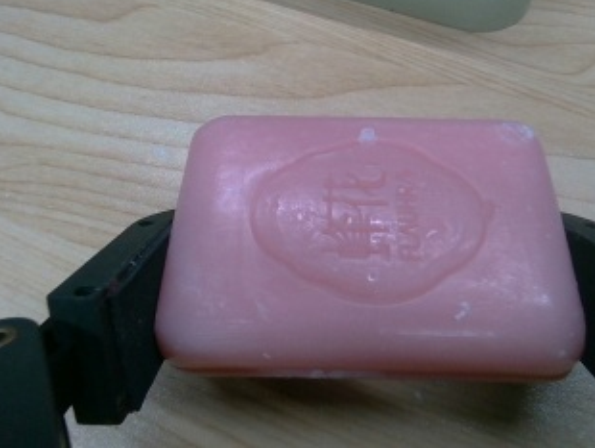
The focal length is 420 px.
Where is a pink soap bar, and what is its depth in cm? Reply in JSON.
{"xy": [369, 250], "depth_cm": 7.0}
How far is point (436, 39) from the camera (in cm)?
13.7
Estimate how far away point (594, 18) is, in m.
0.142
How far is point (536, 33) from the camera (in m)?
0.139
